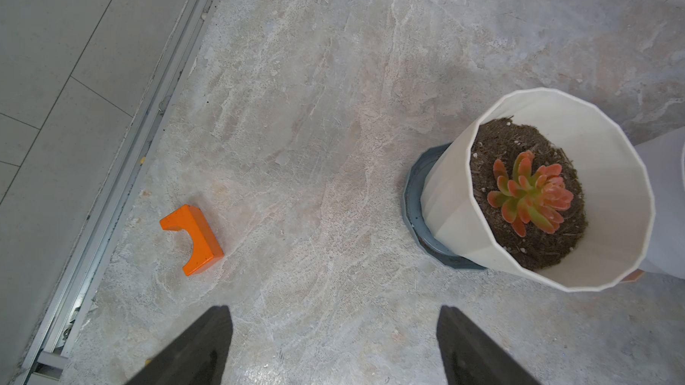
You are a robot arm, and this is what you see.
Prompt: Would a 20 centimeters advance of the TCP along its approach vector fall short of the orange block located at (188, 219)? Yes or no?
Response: No.

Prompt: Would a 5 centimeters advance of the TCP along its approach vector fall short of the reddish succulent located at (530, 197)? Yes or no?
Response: Yes.

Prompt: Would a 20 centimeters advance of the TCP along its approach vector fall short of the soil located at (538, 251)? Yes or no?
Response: No.

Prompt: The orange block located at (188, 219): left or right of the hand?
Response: The side of the gripper that the orange block located at (188, 219) is on is the left.

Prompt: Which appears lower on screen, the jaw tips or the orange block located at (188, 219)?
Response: The jaw tips are lower in the photo.

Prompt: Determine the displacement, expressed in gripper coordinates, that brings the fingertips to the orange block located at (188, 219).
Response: The TCP reaches the orange block located at (188, 219) after a tool-frame translation of 14.8 centimeters to the left, 6.7 centimeters down and 14.5 centimeters forward.

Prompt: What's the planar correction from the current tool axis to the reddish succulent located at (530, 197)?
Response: To line the gripper up with the reddish succulent located at (530, 197) in its own frame, it should move 15.8 centimeters to the right and 2.2 centimeters down.

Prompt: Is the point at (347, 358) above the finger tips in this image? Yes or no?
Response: No.

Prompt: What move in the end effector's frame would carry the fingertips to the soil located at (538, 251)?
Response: In the end effector's own frame, reaching the soil located at (538, 251) takes a move of 17.0 centimeters to the right, 6.3 centimeters down and 9.9 centimeters forward.

